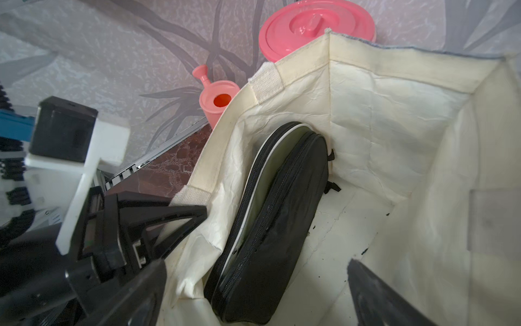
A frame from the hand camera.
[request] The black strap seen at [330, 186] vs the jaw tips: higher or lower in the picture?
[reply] Higher.
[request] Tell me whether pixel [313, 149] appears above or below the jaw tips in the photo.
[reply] Above.
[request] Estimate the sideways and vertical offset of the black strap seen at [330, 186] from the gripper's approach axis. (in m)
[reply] 0.155 meters to the right, then 0.124 meters down.
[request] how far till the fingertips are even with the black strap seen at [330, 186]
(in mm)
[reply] 264 millimeters.
